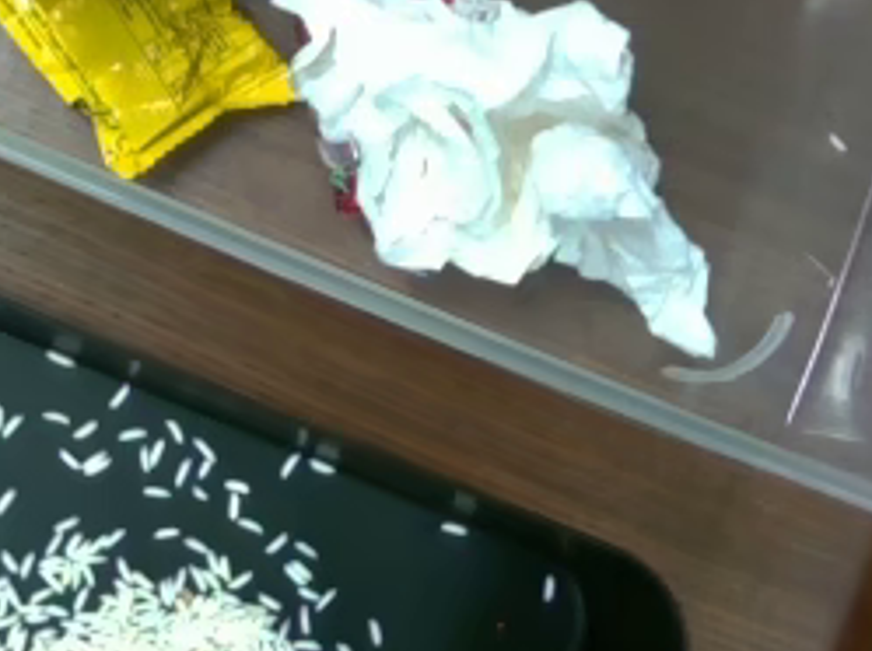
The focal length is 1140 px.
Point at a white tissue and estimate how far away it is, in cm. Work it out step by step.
Position in the image: (471, 89)
Edge pixels: (463, 268), (538, 16)
Size in the image = sqrt((538 - 463)^2 + (268 - 16)^2) = 263 px
True size: about 6.0 cm
Depth = focal length * true size / size in the image = 1140 * 6.0 / 263 = 26.0 cm
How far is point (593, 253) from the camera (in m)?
0.265
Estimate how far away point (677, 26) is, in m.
0.309
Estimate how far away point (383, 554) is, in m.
0.282
